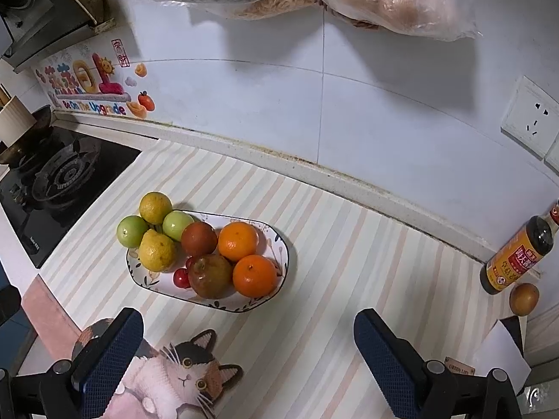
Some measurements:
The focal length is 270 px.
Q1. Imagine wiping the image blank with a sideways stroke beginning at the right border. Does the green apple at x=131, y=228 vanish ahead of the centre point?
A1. no

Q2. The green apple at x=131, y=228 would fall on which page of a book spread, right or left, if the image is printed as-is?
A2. left

